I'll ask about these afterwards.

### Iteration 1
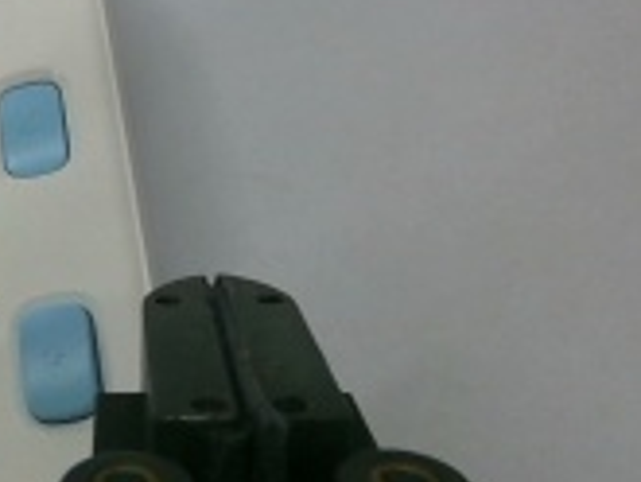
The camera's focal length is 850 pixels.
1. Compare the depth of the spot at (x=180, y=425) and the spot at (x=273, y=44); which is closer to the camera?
the spot at (x=180, y=425)

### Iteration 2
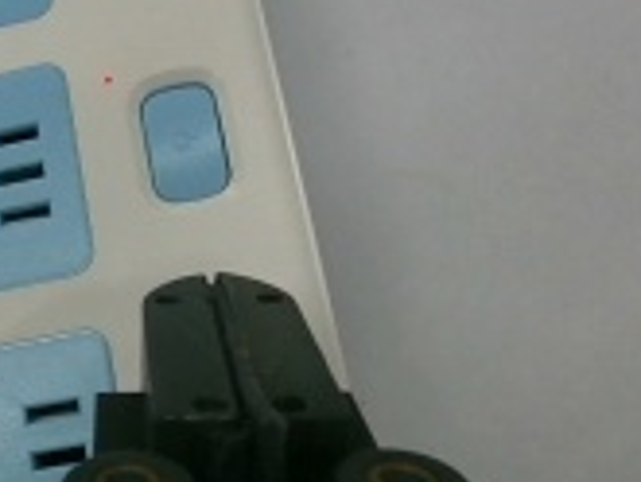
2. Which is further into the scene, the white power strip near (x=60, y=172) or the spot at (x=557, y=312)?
the spot at (x=557, y=312)

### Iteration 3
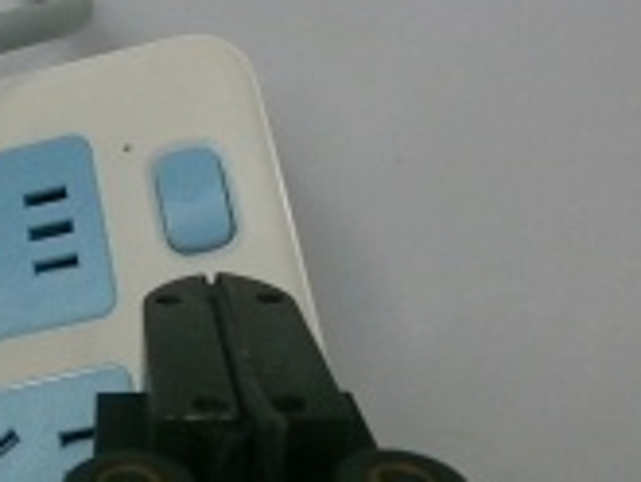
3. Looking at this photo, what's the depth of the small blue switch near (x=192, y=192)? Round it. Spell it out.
six inches
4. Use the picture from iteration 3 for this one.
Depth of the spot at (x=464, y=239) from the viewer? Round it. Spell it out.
seven inches

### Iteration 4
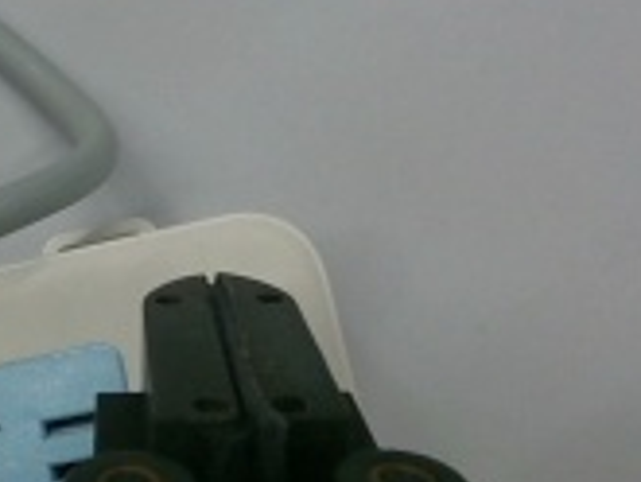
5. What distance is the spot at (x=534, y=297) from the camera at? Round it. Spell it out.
six inches
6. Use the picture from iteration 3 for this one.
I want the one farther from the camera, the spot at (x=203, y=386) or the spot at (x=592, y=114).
the spot at (x=592, y=114)
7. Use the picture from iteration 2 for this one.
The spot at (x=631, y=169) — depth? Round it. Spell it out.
six inches
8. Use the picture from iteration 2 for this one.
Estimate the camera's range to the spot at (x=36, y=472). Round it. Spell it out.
four inches
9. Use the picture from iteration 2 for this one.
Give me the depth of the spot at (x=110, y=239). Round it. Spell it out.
five inches
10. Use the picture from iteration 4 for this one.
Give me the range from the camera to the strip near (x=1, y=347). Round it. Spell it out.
five inches
